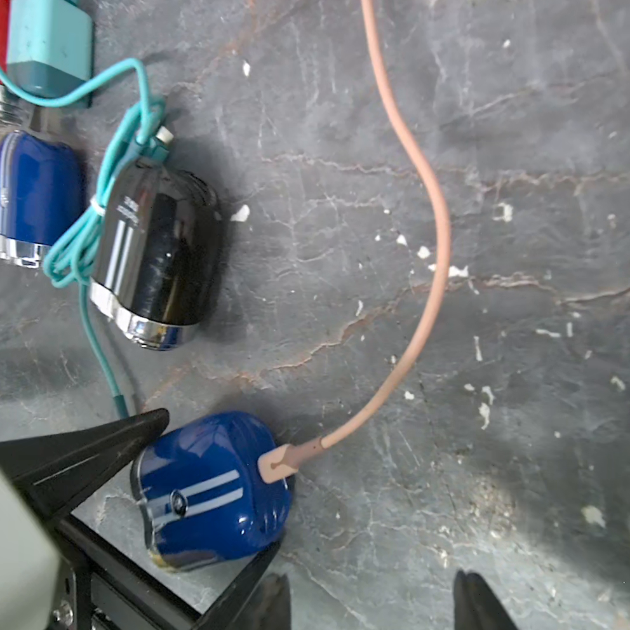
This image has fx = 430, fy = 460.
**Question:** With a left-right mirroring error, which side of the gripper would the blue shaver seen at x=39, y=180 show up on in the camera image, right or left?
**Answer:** right

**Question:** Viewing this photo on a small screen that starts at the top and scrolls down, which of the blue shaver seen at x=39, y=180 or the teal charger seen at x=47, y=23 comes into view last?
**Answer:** the blue shaver

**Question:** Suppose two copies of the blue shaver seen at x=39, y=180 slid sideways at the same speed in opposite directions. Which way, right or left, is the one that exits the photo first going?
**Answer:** left

